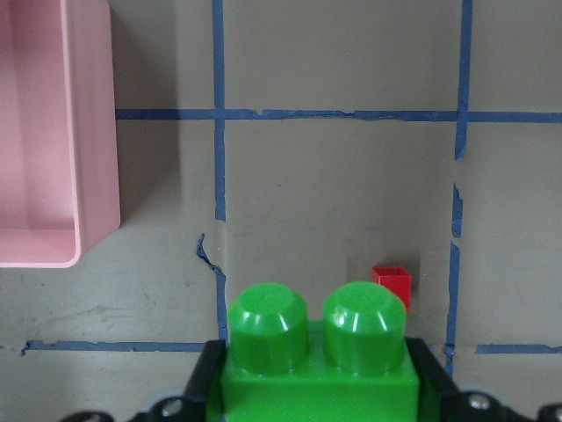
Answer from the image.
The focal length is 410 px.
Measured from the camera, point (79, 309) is 0.423 m away.
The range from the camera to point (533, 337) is 0.428 m.
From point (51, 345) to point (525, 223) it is 0.506 m.
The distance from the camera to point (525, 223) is 0.412 m.
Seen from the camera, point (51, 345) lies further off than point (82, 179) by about 0.113 m.
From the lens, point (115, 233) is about 0.412 m away.
